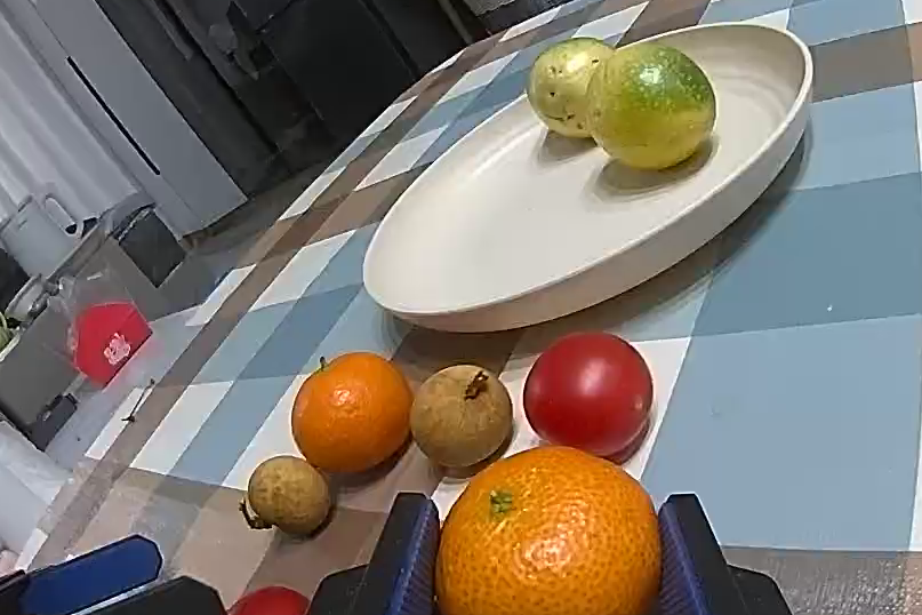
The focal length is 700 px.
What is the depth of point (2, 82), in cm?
253.7
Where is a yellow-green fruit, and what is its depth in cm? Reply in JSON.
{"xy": [559, 81], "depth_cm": 29.7}
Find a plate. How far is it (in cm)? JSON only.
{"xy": [527, 226], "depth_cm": 29.2}
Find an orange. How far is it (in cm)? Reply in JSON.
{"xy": [546, 566], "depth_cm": 11.0}
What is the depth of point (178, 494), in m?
0.293
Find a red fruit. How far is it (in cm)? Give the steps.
Pixel: (591, 381)
Edge pixels: (528, 376), (650, 405)
Span in pixels = √((650 - 528)² + (405 - 376)²) = 125 px
Real span ≈ 3.0 cm
Distance = focal length · real span / span in pixels = 700 · 3.0 / 125 = 16.8 cm
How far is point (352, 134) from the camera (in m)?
2.435
